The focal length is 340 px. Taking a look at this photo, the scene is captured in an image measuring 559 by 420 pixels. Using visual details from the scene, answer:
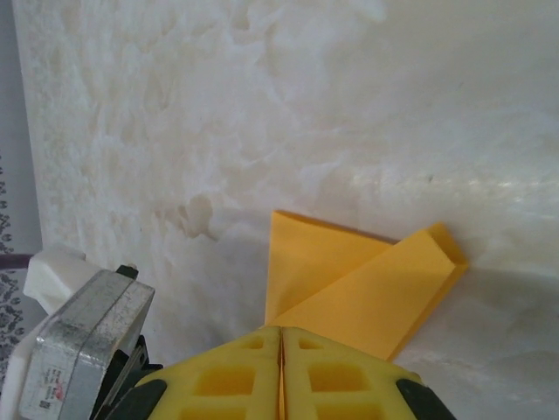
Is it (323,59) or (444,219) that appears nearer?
(444,219)

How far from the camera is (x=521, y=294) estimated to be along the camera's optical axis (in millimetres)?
93

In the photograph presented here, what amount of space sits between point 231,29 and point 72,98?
28.5cm

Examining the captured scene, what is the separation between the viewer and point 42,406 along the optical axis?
12.0 cm

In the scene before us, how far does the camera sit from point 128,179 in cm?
28.1

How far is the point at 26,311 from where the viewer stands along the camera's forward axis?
630 millimetres

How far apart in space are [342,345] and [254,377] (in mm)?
23

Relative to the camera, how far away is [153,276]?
0.27m

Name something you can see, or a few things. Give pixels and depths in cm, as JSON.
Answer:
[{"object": "folded paper", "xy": [367, 280], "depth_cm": 12.0}]

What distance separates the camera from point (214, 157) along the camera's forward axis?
0.622 ft

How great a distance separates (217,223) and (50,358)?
3.98 inches

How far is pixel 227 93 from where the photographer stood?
0.573ft

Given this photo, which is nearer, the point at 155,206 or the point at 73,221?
the point at 155,206

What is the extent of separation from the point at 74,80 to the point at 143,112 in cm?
17.2

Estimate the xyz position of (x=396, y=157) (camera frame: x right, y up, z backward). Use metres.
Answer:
(0.039, 0.019, -0.114)

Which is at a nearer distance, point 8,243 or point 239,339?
point 239,339

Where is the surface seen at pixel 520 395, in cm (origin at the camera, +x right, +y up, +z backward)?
(6.8, -5.2, -9.6)

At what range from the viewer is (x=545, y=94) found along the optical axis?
85 mm
